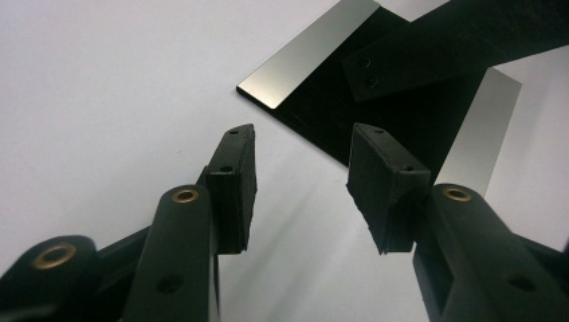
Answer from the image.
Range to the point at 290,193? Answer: 15.7 cm
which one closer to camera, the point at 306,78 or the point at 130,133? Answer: the point at 130,133
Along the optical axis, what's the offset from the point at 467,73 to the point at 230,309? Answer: -3.5 cm
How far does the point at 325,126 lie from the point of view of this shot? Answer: 18.1 cm
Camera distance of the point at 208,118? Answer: 17.2 cm
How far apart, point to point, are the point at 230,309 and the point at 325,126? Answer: 11.3 cm
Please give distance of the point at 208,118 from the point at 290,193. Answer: 6.6 cm
